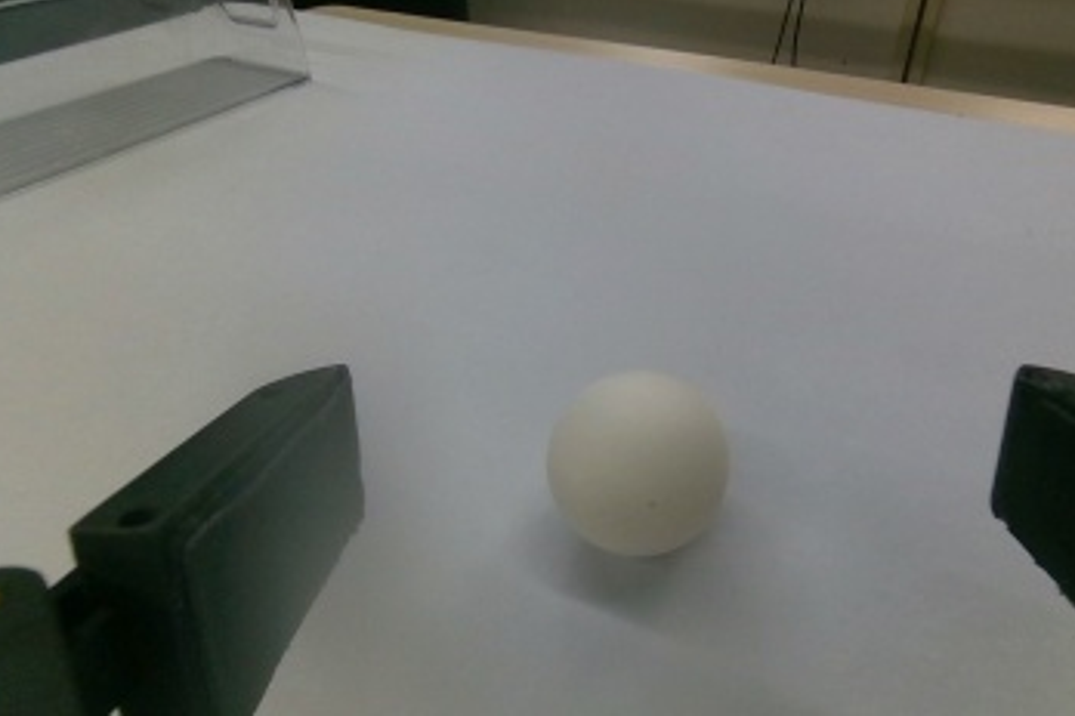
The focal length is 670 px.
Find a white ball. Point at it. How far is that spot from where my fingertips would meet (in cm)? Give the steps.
Where the fingertips would meet: at (666, 384), depth: about 11.2 cm
White ball: at (640, 449), depth: about 13.6 cm
Forward = object depth - fingertip depth = 13.6 - 11.2 = 2.4 cm
Right of the fingertips: about -0.3 cm
Down from the fingertips: about 1.5 cm
Straight-line distance = sqrt(forward^2 + right^2 + down^2) = sqrt(2.4^2 + (-0.3)^2 + 1.5^2) = 2.8 cm
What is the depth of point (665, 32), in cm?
153.8
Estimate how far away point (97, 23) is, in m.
0.31
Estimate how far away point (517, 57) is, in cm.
43.7
